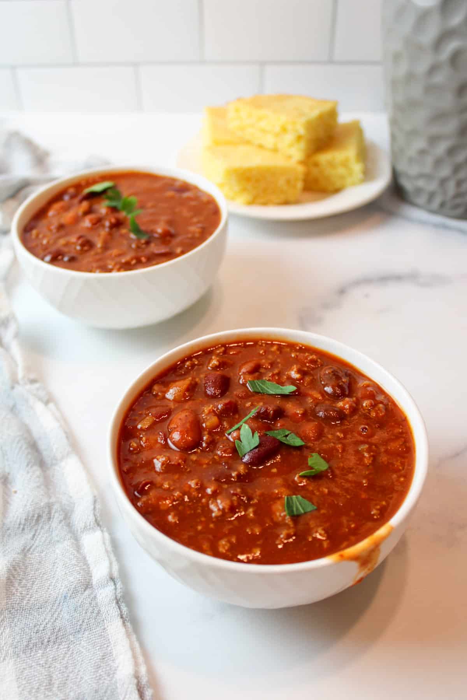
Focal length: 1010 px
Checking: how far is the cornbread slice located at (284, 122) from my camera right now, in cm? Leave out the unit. 74.2
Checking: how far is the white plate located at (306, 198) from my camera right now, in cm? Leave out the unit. 76.3
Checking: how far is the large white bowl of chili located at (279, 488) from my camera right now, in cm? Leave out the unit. 47.4
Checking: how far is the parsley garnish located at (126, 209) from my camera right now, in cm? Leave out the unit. 65.8
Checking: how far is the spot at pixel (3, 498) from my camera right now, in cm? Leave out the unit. 53.6
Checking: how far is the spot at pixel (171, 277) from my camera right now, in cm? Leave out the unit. 60.1
